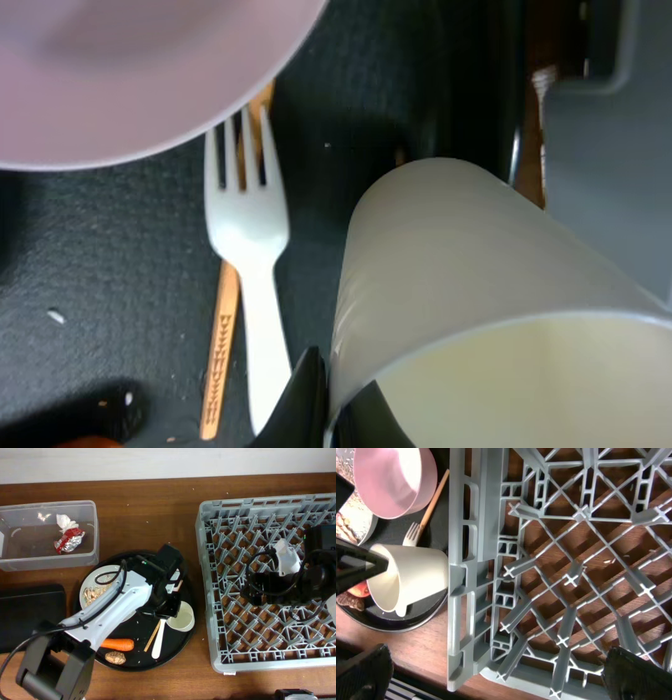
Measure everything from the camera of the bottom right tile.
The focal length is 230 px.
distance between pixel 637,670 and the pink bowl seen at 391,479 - 37.8 centimetres
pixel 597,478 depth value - 23.5 centimetres
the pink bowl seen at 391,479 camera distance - 33.4 centimetres
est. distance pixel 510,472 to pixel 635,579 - 18.2 centimetres
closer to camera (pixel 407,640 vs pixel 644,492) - pixel 644,492
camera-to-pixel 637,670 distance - 7.5 centimetres
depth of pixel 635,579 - 19.1 centimetres
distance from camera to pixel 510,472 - 27.4 centimetres
